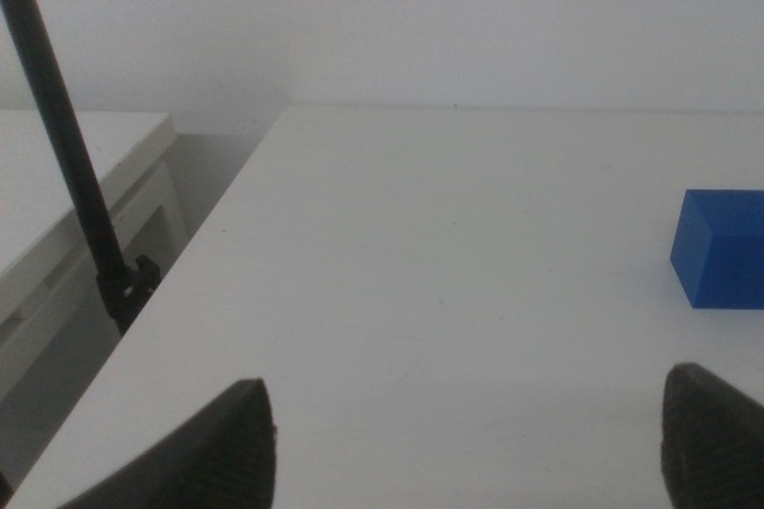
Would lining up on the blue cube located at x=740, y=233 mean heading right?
Yep.
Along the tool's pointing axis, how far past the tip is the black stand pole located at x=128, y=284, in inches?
The black stand pole located at x=128, y=284 is 12.8 inches ahead.
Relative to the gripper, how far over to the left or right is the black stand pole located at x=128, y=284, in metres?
Roughly 0.236 metres left.
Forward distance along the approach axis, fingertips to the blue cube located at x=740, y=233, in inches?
I'd say 8.3 inches.
